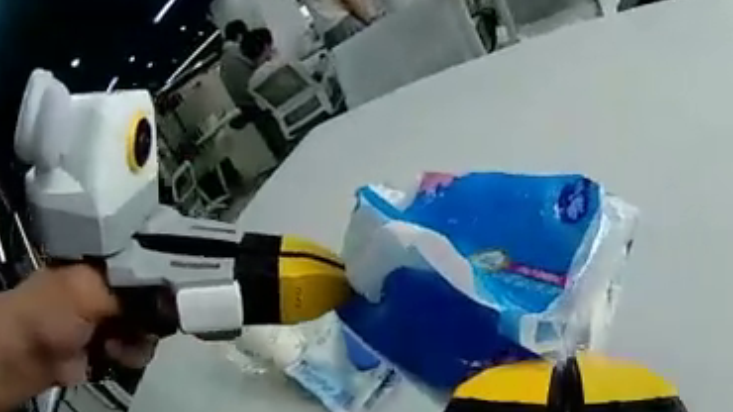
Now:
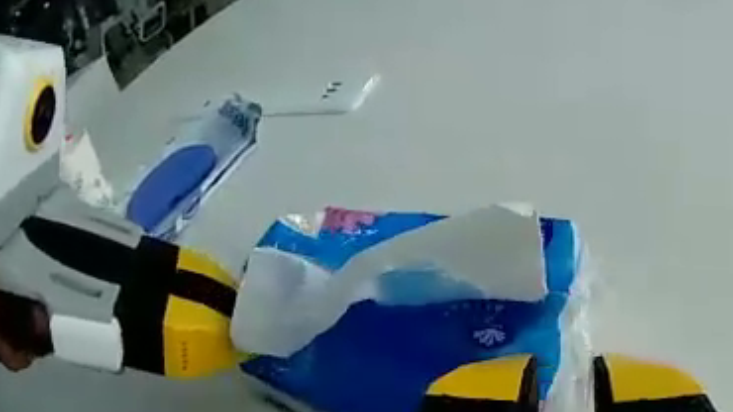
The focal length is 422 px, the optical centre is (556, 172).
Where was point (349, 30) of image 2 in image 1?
[470, 145]
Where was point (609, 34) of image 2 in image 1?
[698, 94]
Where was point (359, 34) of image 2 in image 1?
[484, 146]
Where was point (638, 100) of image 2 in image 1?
out of view
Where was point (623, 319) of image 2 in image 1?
out of view
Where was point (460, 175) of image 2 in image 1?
[670, 223]
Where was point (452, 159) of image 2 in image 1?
[656, 215]
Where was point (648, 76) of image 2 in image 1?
out of view
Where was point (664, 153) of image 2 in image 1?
out of view
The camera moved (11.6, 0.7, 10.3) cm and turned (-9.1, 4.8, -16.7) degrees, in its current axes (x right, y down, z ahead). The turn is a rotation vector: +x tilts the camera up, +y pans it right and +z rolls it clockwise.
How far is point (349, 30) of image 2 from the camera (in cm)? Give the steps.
Match in image 1: (470, 145)
Lens distortion: too large to triangulate
Depth ≈ 45.1 cm
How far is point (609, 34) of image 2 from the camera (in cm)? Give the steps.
Match in image 1: (698, 94)
Lens distortion: too large to triangulate
Depth ≈ 38.6 cm
